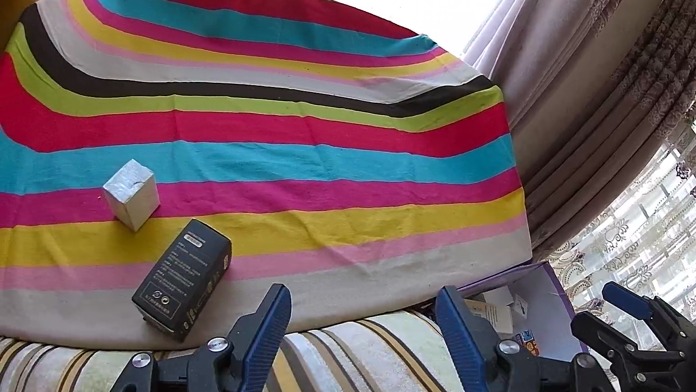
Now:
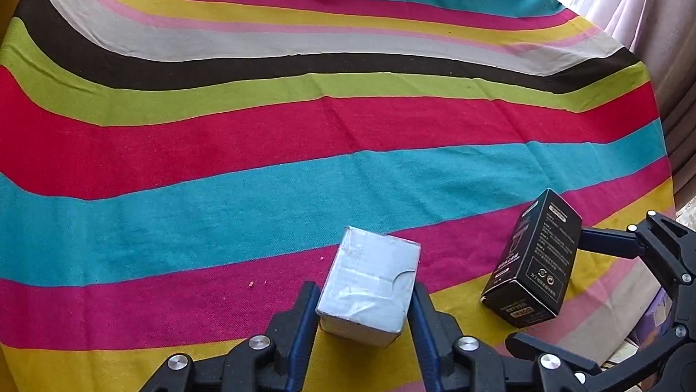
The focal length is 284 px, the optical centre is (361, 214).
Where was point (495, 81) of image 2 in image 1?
[321, 104]
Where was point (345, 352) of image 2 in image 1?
[127, 236]
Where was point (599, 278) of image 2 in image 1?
[355, 244]
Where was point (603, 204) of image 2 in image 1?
[394, 196]
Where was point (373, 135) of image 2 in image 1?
[190, 133]
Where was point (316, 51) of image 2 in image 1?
[187, 80]
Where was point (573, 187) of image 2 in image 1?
[353, 178]
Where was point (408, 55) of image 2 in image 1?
[251, 85]
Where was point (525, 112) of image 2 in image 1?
[334, 126]
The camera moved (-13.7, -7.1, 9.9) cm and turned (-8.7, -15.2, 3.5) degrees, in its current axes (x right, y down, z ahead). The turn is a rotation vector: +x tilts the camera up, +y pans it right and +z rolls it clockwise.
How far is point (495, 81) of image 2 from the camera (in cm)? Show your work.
Match in image 1: (321, 104)
Lens distortion: too large to triangulate
Depth ≈ 30.3 cm
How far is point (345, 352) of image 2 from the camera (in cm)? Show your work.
Match in image 1: (127, 236)
Lens distortion: too large to triangulate
Depth ≈ 12.9 cm
